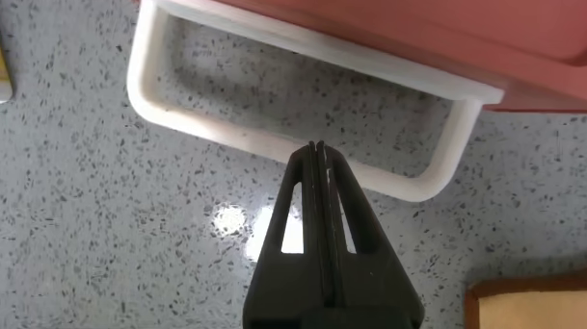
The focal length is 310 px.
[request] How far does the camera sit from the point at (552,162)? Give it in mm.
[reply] Close to 178 mm.
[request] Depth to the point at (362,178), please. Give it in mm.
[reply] I'd say 142 mm.
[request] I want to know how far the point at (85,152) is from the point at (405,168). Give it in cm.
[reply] ~19.2 cm
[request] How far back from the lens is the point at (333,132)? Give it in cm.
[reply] That's 18.1 cm.
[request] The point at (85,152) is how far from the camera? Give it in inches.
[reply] Around 7.4 in.
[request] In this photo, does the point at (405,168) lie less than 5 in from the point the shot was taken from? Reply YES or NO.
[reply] NO
